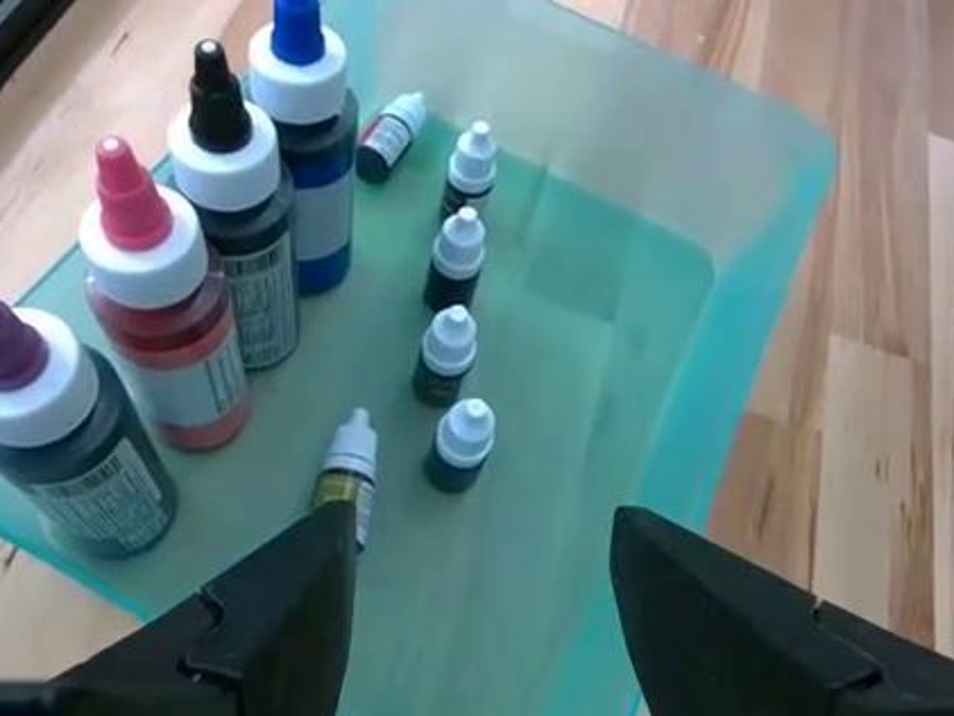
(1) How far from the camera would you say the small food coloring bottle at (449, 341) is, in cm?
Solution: 23.7
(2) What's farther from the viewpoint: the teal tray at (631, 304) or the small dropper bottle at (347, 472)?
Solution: teal tray
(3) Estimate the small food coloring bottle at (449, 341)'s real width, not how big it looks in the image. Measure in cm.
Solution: 1.8
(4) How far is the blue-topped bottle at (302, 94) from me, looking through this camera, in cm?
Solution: 20.4
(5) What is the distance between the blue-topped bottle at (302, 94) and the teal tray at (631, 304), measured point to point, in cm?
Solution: 15.7
